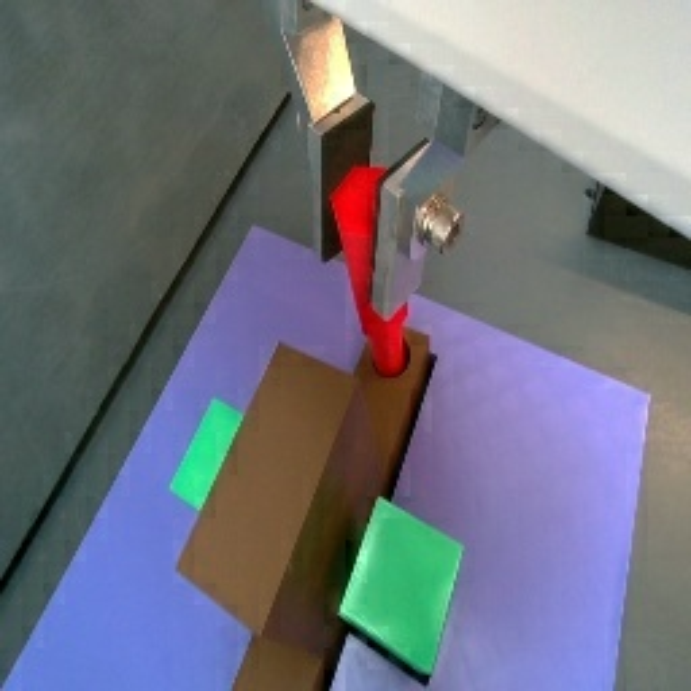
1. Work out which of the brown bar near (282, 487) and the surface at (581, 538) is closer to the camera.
The brown bar near (282, 487)
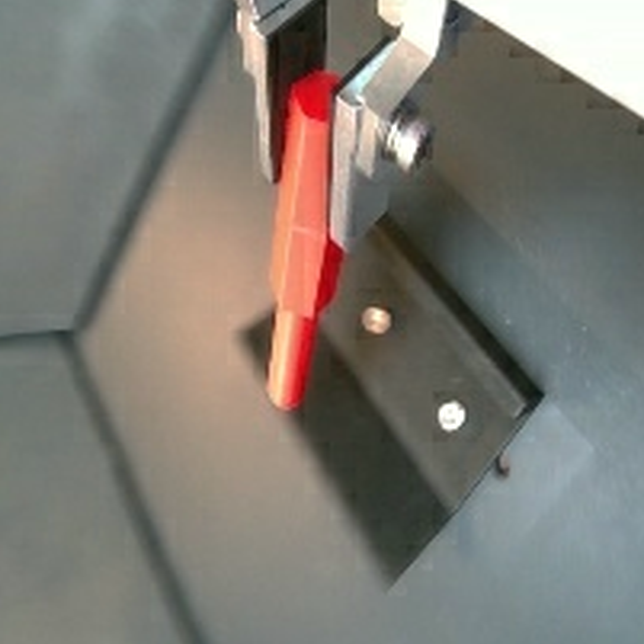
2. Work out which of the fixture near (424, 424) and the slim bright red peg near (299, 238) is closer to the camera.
The slim bright red peg
